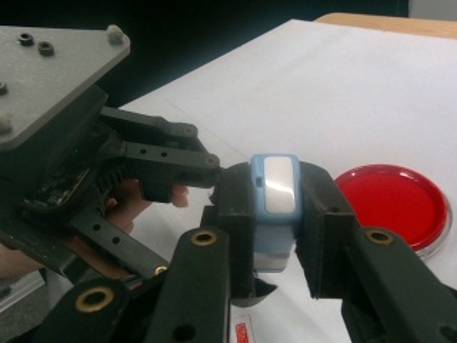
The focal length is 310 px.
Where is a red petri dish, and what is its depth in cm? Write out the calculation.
Location: (397, 202)
Edge pixels: (343, 174), (448, 229)
Apparent span = sqrt((448 - 343)^2 + (229 - 174)^2) = 119 px
True span ≈ 7.5 cm
Distance = focal length * true span / apparent span = 310 * 7.5 / 119 = 19.5 cm
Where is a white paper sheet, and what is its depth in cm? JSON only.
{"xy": [349, 96], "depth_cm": 33.8}
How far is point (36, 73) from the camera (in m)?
0.107
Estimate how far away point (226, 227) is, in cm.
7.4
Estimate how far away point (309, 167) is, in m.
0.098
